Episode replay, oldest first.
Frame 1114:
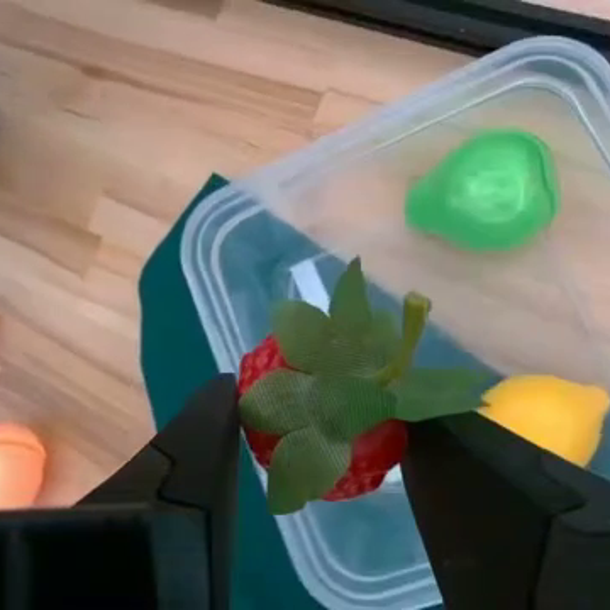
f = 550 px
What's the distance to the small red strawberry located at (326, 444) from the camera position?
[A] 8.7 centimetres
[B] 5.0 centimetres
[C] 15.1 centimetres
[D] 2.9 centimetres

A

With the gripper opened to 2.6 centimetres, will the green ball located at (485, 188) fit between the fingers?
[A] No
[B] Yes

A

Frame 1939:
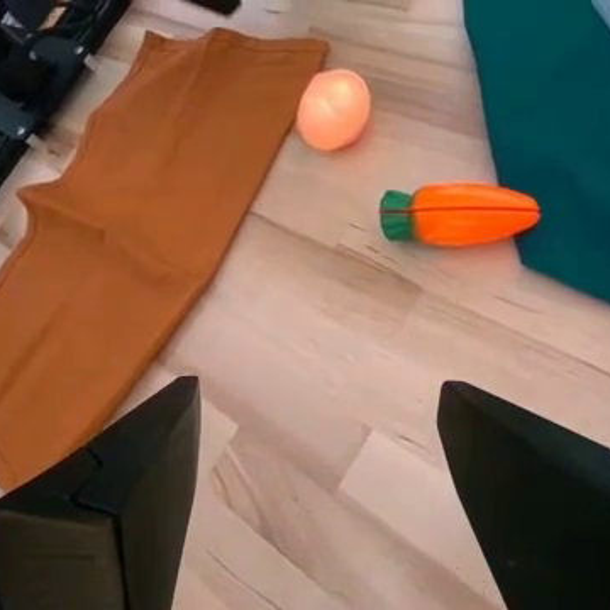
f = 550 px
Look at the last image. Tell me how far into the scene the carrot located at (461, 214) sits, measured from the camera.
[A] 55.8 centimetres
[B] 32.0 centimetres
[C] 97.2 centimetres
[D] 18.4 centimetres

B

